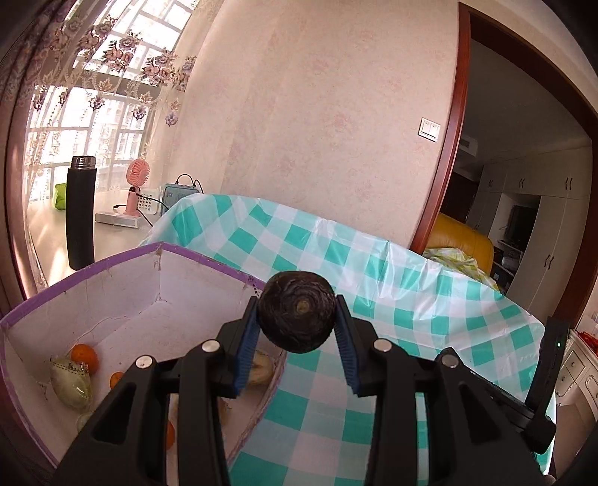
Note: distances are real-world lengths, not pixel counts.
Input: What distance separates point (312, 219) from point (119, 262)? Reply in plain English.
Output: 482 millimetres
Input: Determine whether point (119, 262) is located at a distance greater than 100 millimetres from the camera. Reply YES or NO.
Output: YES.
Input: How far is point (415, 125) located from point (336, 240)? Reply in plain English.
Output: About 658 millimetres, straight-line.
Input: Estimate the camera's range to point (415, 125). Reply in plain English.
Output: It's roughly 790 millimetres from the lens.
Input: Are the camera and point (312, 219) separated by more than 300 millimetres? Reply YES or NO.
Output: YES.
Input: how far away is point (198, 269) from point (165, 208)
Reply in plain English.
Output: Around 453 millimetres, point to point.
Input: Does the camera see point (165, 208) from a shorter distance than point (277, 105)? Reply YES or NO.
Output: YES.
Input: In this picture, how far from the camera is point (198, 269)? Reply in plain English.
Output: It's roughly 332 millimetres from the lens.
